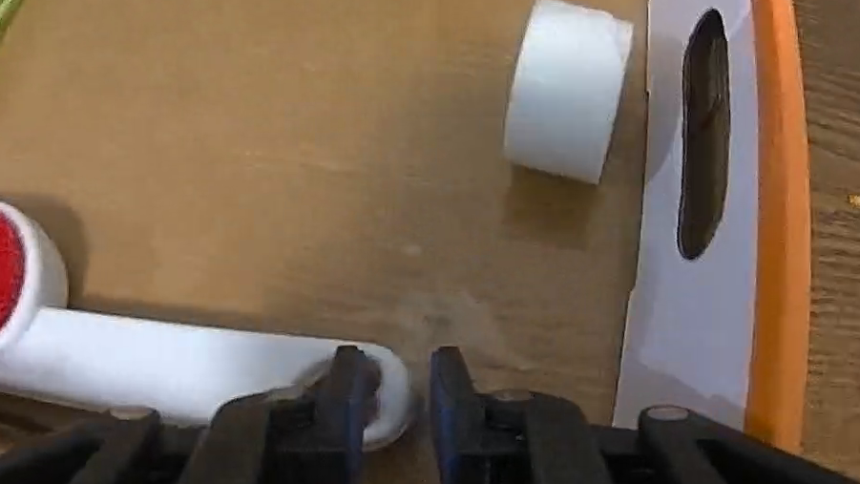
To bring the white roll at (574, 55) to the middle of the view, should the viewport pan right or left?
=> Right.
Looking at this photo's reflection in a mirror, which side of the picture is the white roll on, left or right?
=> Left.
